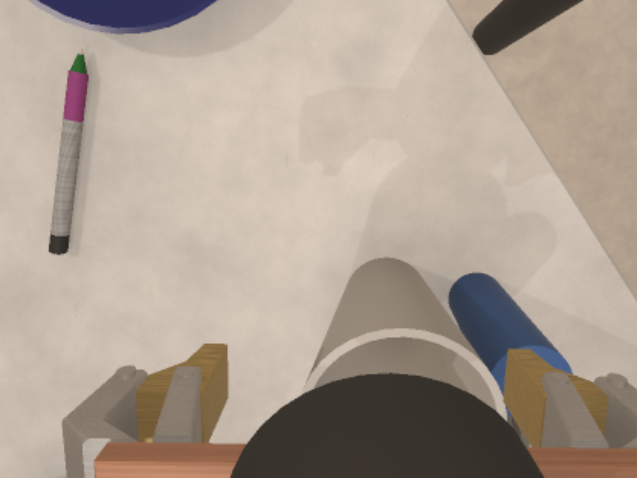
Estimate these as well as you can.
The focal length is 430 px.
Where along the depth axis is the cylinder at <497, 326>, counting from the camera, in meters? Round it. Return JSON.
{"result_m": 0.19}
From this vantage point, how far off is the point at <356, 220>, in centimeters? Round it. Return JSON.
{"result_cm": 25}
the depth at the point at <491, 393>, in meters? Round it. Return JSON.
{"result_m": 0.14}
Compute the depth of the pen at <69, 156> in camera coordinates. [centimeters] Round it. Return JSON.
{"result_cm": 25}
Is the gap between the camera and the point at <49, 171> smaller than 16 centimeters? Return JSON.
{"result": false}
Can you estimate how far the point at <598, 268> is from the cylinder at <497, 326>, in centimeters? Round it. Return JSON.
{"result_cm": 10}
